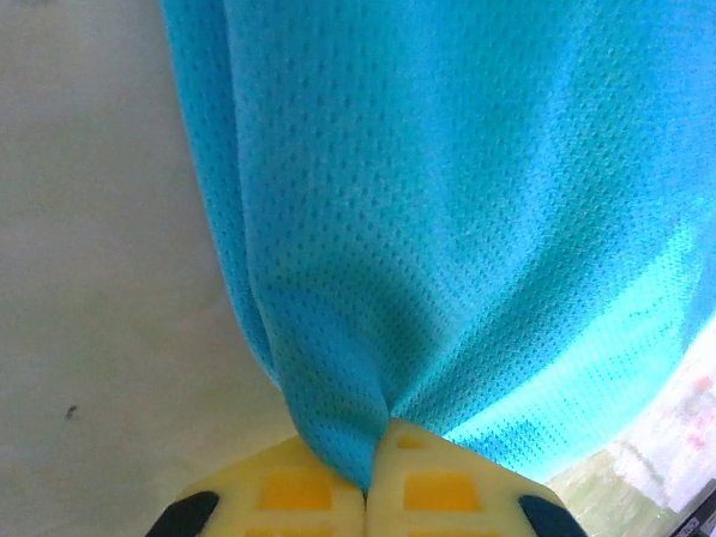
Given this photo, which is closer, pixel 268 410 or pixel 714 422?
pixel 268 410

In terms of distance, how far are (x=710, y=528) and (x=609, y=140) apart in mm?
506

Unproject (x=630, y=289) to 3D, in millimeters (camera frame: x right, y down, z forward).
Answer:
(70, 5, 120)

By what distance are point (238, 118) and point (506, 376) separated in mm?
80

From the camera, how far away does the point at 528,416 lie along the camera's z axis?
11.7cm

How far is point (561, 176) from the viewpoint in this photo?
0.093 metres

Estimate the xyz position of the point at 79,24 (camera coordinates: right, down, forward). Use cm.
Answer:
(-2.7, -2.4, 4.5)

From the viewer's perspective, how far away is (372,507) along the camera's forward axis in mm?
61

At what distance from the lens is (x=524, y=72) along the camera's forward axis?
0.076 meters

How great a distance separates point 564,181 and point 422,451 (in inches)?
2.32

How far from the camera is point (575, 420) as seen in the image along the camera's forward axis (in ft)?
0.425

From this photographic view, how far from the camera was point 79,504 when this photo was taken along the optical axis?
6.5 cm

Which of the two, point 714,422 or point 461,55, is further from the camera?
point 714,422

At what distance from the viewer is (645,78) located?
0.304 ft

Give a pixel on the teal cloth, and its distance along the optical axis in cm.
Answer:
(456, 221), 8.0 cm

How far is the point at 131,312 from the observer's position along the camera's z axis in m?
0.059

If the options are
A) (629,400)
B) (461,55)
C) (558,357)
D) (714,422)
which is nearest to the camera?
(461,55)

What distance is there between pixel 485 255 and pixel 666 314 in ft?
0.269
